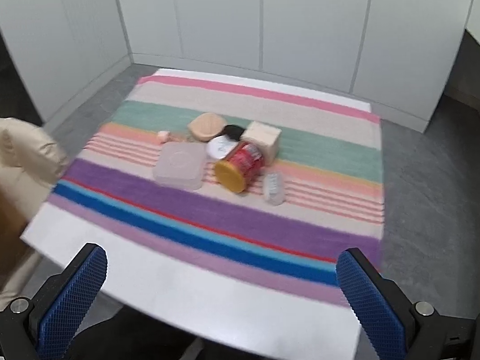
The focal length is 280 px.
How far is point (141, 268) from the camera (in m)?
0.36
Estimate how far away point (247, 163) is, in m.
0.41
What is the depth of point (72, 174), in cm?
47.9
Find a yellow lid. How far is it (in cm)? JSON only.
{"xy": [227, 174], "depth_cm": 40.9}
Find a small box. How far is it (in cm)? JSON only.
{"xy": [264, 135], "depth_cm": 43.8}
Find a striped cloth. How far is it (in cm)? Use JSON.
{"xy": [287, 246], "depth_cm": 36.6}
